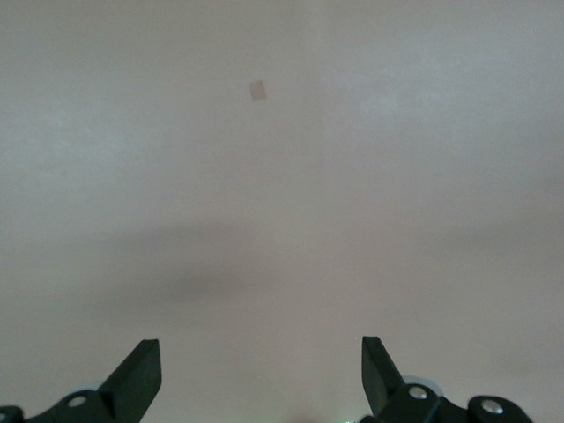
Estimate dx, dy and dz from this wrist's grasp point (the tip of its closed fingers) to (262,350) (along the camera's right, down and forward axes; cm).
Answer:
(-3.2, 19.1, 47.4)

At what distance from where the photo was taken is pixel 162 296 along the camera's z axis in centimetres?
62.0

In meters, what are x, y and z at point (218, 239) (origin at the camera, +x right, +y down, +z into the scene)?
(-0.117, 0.042, 0.599)

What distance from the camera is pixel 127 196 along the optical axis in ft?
1.923

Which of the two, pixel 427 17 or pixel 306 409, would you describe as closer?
pixel 427 17

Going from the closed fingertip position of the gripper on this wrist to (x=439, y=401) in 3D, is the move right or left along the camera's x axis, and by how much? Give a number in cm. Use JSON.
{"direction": "right", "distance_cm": 5.6}

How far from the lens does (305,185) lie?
1.899ft

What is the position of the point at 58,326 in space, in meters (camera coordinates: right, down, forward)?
(-0.423, 0.208, 0.633)

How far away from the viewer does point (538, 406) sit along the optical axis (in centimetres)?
65.2

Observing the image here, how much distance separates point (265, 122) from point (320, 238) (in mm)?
217

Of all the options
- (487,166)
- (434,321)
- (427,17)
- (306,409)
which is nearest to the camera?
(427,17)

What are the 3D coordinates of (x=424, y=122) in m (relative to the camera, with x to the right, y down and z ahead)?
(0.228, -0.151, 0.556)

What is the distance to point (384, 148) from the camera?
565mm

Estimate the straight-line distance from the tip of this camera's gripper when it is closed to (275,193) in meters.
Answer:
0.430

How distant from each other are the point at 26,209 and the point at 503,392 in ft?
3.083

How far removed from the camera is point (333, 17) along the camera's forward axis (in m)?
0.528

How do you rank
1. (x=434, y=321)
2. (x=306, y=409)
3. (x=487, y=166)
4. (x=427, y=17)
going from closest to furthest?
(x=427, y=17), (x=487, y=166), (x=434, y=321), (x=306, y=409)

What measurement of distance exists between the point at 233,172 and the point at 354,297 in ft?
1.015

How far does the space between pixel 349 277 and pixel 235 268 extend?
0.203 m

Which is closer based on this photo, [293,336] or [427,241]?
[427,241]

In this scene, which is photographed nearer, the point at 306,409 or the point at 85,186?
the point at 85,186

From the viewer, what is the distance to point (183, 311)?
625 mm

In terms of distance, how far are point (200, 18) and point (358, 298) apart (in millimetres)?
535

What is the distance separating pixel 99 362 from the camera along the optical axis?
64.6cm

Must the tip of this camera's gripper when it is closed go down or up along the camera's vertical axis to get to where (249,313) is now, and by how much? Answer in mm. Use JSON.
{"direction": "down", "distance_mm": 117}

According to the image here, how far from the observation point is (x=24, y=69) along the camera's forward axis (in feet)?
1.800

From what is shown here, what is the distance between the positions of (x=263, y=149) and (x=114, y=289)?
371 millimetres
